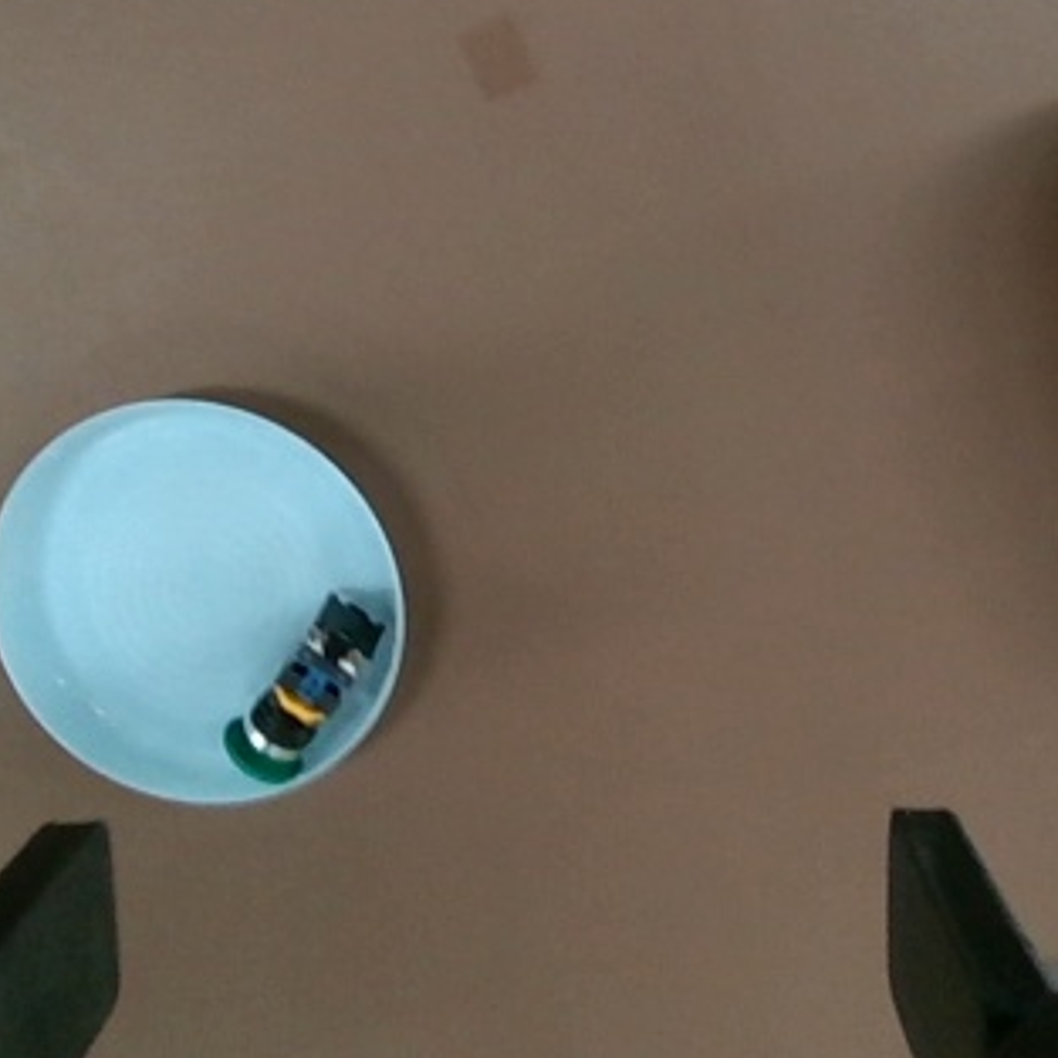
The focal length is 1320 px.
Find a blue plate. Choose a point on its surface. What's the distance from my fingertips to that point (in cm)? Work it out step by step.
Where the fingertips would meet: pixel (509, 838), depth: about 16.4 cm
Blue plate: pixel (170, 545), depth: about 57.9 cm
Forward = object depth - fingertip depth = 57.9 - 16.4 = 41.5 cm
Right of the fingertips: about -17.6 cm
Down from the fingertips: about 2.8 cm
Distance = sqrt(forward^2 + right^2 + down^2) = sqrt(41.5^2 + (-17.6)^2 + 2.8^2) = 45.2 cm
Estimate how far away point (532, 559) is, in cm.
57.2
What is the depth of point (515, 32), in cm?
53.1
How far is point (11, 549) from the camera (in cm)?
57.3
